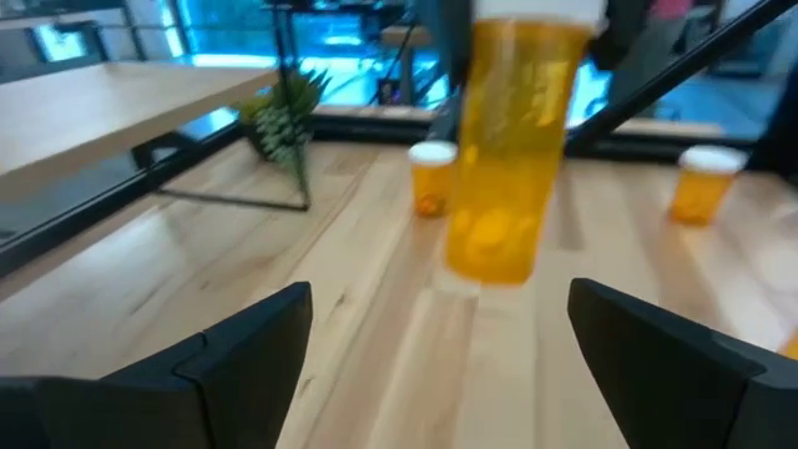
<question>Operator question: how far should I jog the arm left/right and up/down to center on the orange medicine bottle at (511, 137)? Round it.</question>
<answer>0.01 m right, 0.04 m up.</answer>
